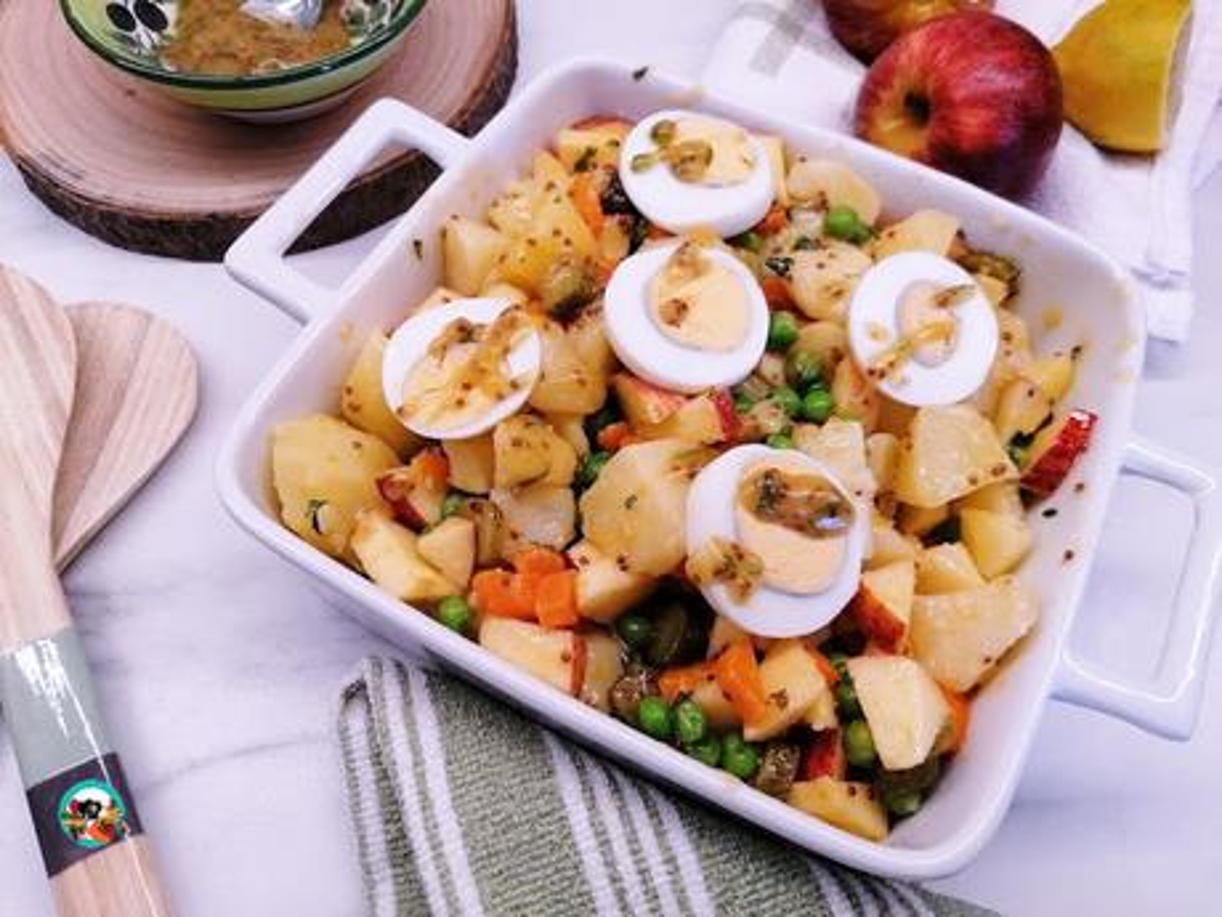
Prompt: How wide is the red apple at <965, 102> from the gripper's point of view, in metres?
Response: 0.063 metres.

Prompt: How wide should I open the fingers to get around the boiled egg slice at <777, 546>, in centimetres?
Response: 4.5 centimetres.

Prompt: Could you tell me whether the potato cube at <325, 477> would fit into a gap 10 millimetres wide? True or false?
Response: False.

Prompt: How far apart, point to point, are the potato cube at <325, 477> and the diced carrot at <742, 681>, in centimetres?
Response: 12.6 centimetres.

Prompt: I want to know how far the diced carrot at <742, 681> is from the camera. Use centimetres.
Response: 51.8 centimetres.

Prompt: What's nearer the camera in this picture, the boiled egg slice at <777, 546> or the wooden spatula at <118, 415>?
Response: The boiled egg slice.

